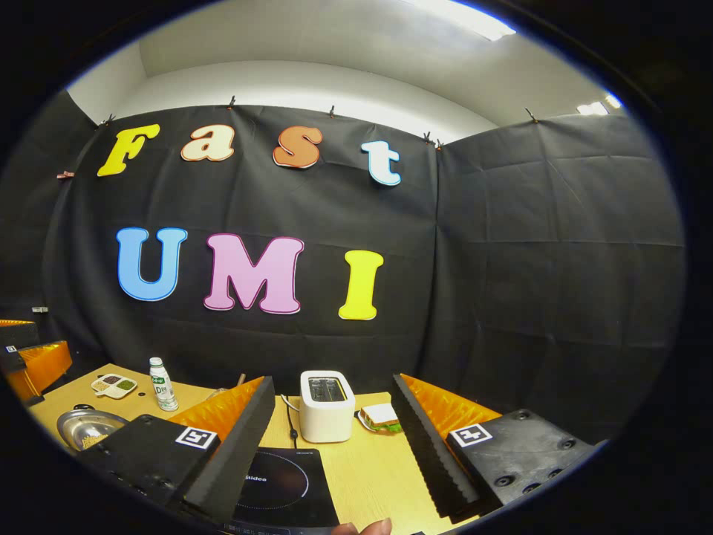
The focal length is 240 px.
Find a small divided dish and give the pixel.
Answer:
(114, 385)

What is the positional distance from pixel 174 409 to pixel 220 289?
1.719 ft

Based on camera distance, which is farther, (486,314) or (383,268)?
(383,268)

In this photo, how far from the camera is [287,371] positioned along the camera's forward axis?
0.846 metres

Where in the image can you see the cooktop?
(284,487)

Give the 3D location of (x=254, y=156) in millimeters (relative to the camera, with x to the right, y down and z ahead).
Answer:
(-422, -546, 851)

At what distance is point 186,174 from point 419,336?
1.344 metres

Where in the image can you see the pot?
[88,426]

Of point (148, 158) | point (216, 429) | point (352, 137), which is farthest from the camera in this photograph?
point (352, 137)

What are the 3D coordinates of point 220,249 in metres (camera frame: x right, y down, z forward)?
(-0.500, -0.080, 0.782)

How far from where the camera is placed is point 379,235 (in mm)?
1045

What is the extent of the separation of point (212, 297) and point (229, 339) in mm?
194

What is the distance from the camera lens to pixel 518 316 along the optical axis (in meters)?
0.727

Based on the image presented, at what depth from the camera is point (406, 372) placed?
1.064 metres

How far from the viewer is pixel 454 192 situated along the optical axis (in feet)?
3.704

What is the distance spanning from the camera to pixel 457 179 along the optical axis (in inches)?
44.25

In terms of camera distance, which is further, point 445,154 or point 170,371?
point 445,154

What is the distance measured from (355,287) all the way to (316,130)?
884 mm

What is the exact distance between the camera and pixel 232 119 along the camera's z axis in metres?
0.799

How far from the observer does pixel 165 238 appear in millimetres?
689
